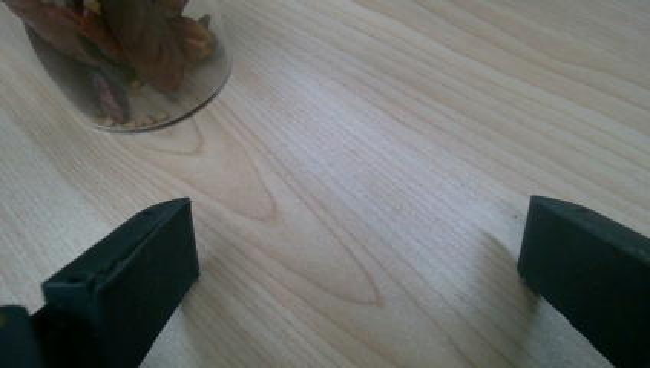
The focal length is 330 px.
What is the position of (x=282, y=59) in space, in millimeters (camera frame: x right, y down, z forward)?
(-17, -50, 133)

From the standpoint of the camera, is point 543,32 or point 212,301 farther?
point 543,32

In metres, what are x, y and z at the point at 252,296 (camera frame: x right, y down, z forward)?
(-0.020, 0.031, 0.092)

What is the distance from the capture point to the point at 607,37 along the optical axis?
13.8 cm

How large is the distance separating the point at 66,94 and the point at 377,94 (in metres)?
0.106

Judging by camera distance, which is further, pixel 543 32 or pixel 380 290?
pixel 543 32

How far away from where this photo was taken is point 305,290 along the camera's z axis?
0.304ft

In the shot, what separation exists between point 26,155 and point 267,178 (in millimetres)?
84

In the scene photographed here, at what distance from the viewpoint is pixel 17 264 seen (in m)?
0.096

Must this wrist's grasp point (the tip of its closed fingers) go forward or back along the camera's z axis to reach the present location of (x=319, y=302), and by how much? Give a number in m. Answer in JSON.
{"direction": "back", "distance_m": 0.021}

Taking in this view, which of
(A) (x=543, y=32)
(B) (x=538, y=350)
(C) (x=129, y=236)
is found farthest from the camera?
(A) (x=543, y=32)

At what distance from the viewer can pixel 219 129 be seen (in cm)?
11.8

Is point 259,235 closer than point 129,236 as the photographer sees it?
No

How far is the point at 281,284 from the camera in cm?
9.3

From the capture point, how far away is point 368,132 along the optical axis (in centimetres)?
11.7

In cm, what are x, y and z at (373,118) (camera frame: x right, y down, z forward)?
(1.7, -2.3, 11.9)

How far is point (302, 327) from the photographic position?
8.8 centimetres

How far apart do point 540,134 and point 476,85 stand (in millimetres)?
29

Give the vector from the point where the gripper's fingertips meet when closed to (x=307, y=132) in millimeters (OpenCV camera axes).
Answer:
(-15, -24, 4)

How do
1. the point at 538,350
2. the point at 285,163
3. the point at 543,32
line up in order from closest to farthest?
the point at 538,350
the point at 285,163
the point at 543,32

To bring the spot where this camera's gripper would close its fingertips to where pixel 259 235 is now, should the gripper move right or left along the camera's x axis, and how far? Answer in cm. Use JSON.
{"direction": "left", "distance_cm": 2.8}

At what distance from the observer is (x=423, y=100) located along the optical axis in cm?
12.3

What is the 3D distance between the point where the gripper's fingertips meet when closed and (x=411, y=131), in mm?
33

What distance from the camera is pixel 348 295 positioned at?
92mm

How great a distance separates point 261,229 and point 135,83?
0.200ft

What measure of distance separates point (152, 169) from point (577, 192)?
0.138 meters

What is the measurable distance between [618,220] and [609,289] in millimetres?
56
